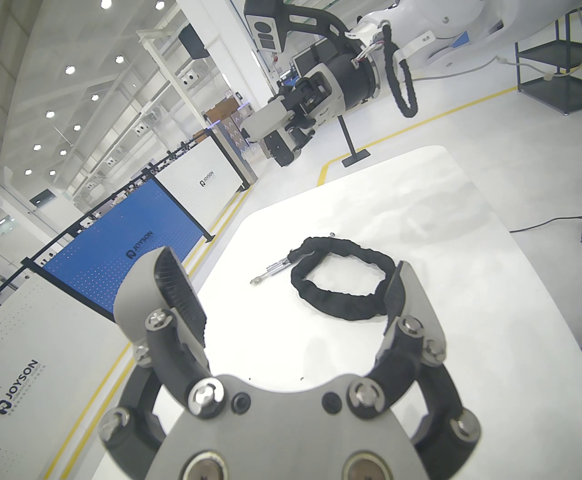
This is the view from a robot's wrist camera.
At what distance from the camera does the surface at x=455, y=355 appear?
A: 33 centimeters
B: 12 centimeters
C: 7 centimeters
D: 20 centimeters

D

Depth reading at the surface at x=469, y=94?
A: 453 centimeters
B: 49 centimeters
C: 216 centimeters
D: 102 centimeters

C

I'd like the distance from the camera to the surface at x=454, y=88.
A: 246 centimeters
B: 496 centimeters
C: 1002 centimeters
D: 122 centimeters

A

What is the depth separation between the surface at x=228, y=249 and the surface at x=309, y=170, the farther of the two?
A: 231 centimeters
B: 416 centimeters

A

What's the camera depth reading for the surface at x=297, y=208?
A: 132 centimeters
B: 60 centimeters

B

What's the z-distance of the surface at x=202, y=16 from the camera?
A: 305 centimeters
B: 561 centimeters
C: 166 centimeters

A

How far is the surface at x=202, y=16 away from the surface at x=469, y=94?
A: 179 centimeters
B: 388 centimeters
C: 83 centimeters
D: 840 centimeters

B

Tell me the distance between the surface at x=309, y=170 and the surface at x=454, y=88.
A: 422 centimeters
B: 290 centimeters
C: 200 centimeters

C

